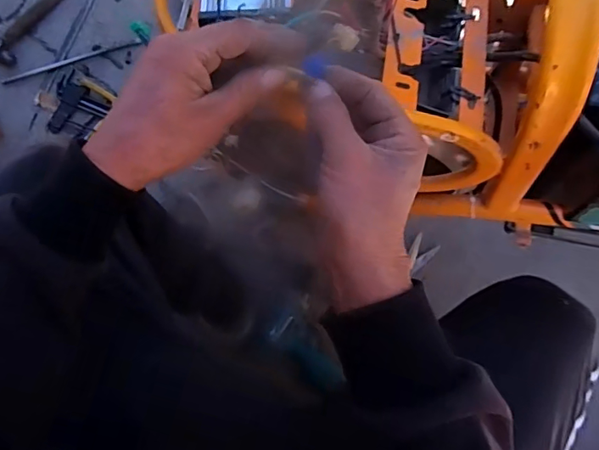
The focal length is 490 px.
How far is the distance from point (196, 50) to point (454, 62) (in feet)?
0.853

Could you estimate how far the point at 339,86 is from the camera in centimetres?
32.6

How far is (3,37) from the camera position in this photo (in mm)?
897

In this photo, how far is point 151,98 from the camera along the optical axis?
27.6 centimetres

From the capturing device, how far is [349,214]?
11.94 inches

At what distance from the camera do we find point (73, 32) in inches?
36.82

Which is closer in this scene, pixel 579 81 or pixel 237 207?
pixel 579 81

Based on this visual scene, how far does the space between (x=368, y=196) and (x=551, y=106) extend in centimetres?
15.3

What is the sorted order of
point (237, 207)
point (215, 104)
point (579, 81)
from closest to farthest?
point (215, 104)
point (579, 81)
point (237, 207)

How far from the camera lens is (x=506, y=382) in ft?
1.858

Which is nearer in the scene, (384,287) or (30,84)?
(384,287)

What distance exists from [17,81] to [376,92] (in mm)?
856

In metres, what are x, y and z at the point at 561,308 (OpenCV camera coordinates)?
(0.265, 0.083, 0.579)

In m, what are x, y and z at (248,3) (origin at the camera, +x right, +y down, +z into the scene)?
(-0.040, -0.167, 0.355)

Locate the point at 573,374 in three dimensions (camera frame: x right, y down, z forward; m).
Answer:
(0.260, 0.142, 0.551)

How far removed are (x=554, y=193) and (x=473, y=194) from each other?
0.094m

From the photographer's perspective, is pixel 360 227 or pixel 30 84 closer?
pixel 360 227

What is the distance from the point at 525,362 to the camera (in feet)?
1.865

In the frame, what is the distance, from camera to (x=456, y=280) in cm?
94.5

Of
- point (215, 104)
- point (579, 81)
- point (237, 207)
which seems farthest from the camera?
point (237, 207)

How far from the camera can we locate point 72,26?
93.7cm

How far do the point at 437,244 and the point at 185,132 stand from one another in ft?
2.333

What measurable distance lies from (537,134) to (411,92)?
9.4cm
